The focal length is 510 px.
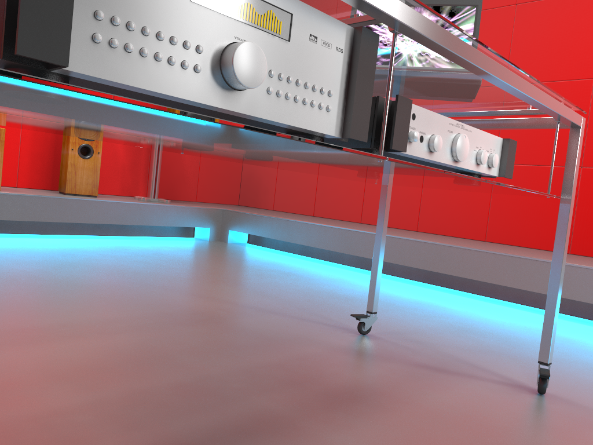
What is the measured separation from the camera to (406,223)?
3.71m

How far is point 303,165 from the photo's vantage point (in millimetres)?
1008

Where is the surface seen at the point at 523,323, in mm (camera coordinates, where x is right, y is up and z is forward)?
(926, -409, 2092)

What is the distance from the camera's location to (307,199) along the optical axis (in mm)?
4392

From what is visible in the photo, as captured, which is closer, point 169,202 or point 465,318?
point 465,318

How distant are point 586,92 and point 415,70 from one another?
2.42 meters

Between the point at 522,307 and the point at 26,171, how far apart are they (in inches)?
130

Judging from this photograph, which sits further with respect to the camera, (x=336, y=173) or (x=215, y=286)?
(x=215, y=286)

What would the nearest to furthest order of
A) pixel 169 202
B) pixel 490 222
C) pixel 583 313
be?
pixel 583 313 < pixel 490 222 < pixel 169 202

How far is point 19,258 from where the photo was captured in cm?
229

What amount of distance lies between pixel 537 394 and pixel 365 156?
3.01 ft

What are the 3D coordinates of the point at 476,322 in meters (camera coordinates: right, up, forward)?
(0.70, -0.39, 2.00)

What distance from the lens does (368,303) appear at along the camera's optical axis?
1.63 m

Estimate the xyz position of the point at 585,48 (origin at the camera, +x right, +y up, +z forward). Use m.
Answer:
(1.65, 0.99, 2.93)

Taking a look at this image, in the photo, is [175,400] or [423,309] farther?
[423,309]

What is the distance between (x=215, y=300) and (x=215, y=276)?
52 cm

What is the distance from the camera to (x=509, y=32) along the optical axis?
324 centimetres

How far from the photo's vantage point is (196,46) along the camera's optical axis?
1.63 ft

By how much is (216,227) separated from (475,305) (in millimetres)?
2102

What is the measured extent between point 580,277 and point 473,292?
2.00ft

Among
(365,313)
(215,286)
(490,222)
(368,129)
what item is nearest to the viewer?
(368,129)

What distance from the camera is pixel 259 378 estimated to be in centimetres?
115

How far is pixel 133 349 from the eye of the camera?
4.09ft
